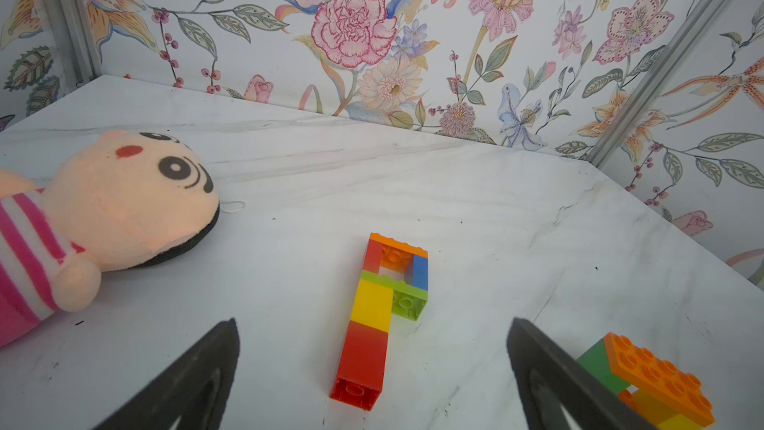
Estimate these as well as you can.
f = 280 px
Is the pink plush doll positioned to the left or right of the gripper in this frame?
Left.
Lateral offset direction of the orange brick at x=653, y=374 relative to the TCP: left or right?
Right.
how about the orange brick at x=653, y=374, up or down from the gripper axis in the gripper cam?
Down.
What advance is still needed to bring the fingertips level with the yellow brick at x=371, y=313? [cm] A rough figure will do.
Around 9 cm.
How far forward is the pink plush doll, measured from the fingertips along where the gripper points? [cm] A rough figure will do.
Around 10 cm.
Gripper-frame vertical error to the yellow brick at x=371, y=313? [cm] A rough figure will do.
Down 10 cm.
